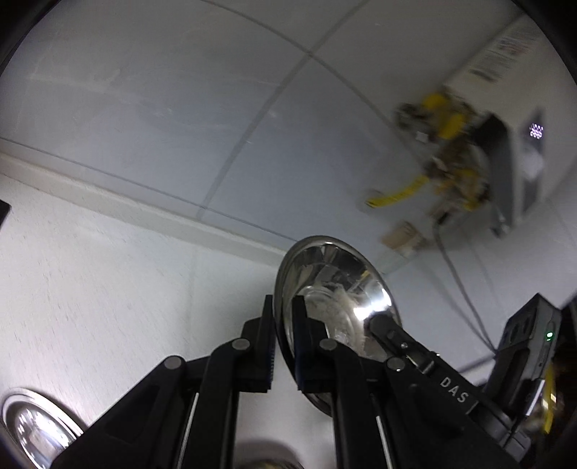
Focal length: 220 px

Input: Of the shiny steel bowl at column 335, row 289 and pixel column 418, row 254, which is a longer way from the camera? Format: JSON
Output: {"result": "pixel column 418, row 254"}
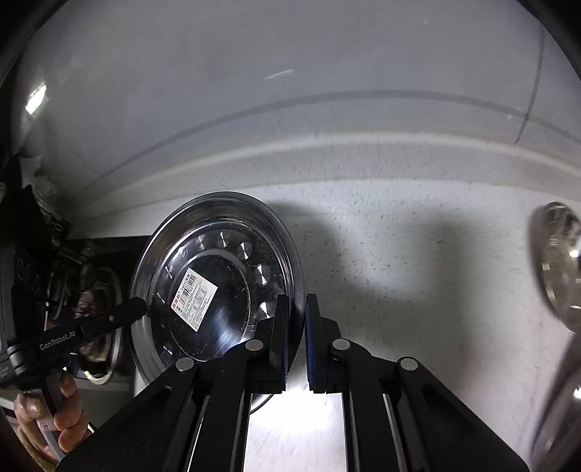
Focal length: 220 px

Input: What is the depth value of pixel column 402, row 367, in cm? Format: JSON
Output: {"result_cm": 6.3}
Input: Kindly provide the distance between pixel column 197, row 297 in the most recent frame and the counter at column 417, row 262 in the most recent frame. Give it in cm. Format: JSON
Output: {"result_cm": 17.0}
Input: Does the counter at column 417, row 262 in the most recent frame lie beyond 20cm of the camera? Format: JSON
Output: {"result": false}
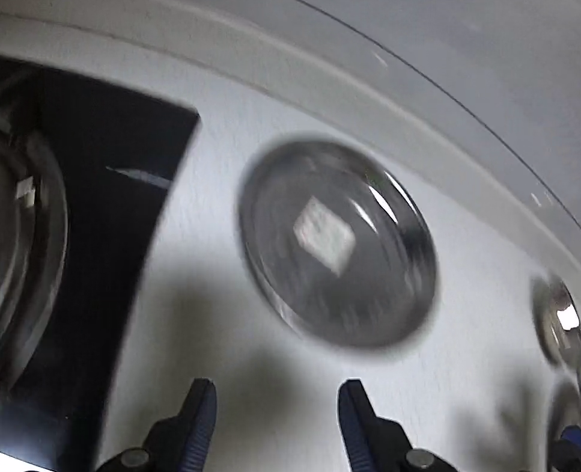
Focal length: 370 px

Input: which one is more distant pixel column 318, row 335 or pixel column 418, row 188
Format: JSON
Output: {"result": "pixel column 418, row 188"}
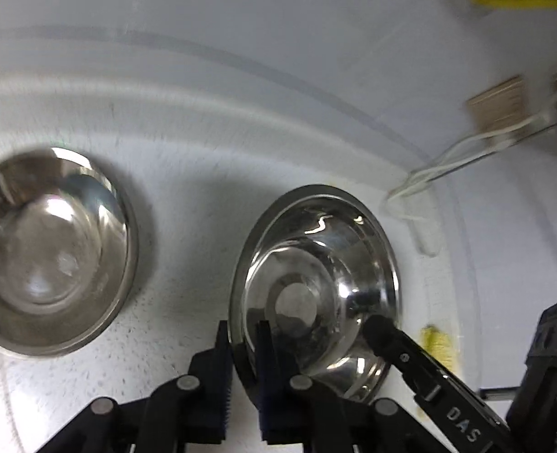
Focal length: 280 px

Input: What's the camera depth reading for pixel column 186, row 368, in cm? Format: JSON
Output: {"result_cm": 16.9}
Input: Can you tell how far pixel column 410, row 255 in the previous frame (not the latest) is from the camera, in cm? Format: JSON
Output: {"result_cm": 28.7}
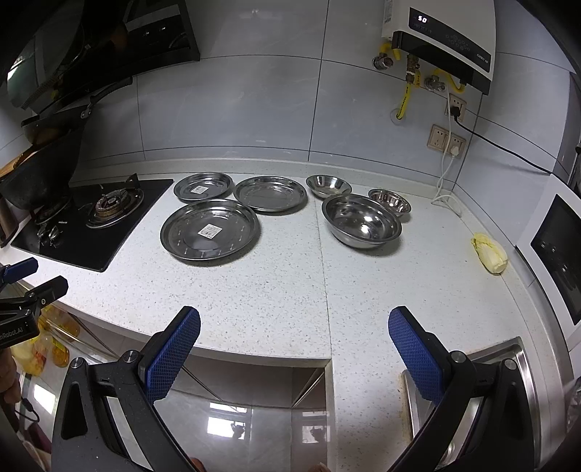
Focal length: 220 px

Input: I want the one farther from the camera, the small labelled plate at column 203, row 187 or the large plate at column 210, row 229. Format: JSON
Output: {"result": "small labelled plate"}
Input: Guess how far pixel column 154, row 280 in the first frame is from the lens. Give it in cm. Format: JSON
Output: {"result_cm": 31.5}
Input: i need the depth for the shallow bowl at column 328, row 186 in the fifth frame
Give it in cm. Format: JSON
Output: {"result_cm": 62.0}
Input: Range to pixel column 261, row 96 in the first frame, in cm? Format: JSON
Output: {"result_cm": 23.3}
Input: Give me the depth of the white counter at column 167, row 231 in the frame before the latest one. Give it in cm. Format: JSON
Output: {"result_cm": 19.3}
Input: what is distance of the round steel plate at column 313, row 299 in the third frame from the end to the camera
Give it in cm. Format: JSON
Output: {"result_cm": 23.4}
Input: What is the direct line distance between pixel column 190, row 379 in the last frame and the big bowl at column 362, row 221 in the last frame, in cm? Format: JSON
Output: {"result_cm": 99.2}
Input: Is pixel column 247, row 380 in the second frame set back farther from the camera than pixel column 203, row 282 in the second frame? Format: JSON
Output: {"result": false}
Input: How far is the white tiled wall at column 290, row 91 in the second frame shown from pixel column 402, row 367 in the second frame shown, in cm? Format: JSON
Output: {"result_cm": 21.1}
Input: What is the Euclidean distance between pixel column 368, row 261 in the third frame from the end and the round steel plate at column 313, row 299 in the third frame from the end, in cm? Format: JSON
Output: {"result_cm": 6.3}
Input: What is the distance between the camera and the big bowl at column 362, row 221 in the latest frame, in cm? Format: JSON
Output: {"result_cm": 49.6}
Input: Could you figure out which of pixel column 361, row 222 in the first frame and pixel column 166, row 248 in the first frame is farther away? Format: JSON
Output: {"result": "pixel column 361, row 222 in the first frame"}
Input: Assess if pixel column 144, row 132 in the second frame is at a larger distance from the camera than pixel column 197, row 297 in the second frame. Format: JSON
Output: {"result": true}
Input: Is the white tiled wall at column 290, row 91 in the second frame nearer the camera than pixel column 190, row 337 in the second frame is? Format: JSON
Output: {"result": false}
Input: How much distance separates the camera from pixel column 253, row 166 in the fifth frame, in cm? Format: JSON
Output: {"result_cm": 65.4}
